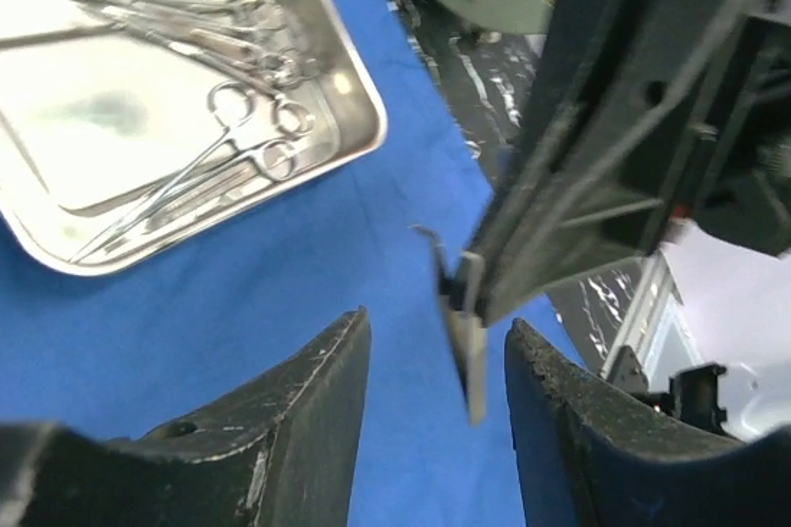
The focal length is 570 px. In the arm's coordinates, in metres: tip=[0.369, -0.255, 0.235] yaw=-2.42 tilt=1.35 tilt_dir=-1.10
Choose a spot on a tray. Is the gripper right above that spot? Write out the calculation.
Tray: at (100, 113)
Spot straight below the gripper: (130, 393)
Error right in the picture: about -0.045 m
Error up in the picture: about 0.145 m
Picture right, in the arm's axes = (cos(yaw), sin(yaw)) = (cos(-2.42), sin(-2.42)) = (-0.751, -0.661)
Picture up, in the arm's axes = (-sin(yaw), cos(yaw)) = (0.661, -0.751)
Move = error right * picture right + error up * picture up = -0.045 * (-0.751, -0.661) + 0.145 * (0.661, -0.751) = (0.130, -0.079) m
Target = tip + move = (0.369, -0.255) + (0.130, -0.079) = (0.499, -0.334) m
Length of the move = sqrt(0.130^2 + (-0.079)^2) = 0.152 m
Lined up (within 0.02 m)? 0.152 >= 0.02, so no
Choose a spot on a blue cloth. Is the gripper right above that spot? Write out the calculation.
Blue cloth: at (107, 354)
Spot straight below the gripper: (130, 393)
Error right in the picture: about -0.015 m
Error up in the picture: about 0.018 m
Picture right, in the arm's axes = (cos(yaw), sin(yaw)) = (cos(-2.42), sin(-2.42)) = (-0.751, -0.661)
Picture up, in the arm's axes = (-sin(yaw), cos(yaw)) = (0.661, -0.751)
Move = error right * picture right + error up * picture up = -0.015 * (-0.751, -0.661) + 0.018 * (0.661, -0.751) = (0.023, -0.004) m
Target = tip + move = (0.369, -0.255) + (0.023, -0.004) = (0.392, -0.259) m
Length of the move = sqrt(0.023^2 + (-0.004)^2) = 0.023 m
Lined up (within 0.02 m)? 0.023 >= 0.02, so no
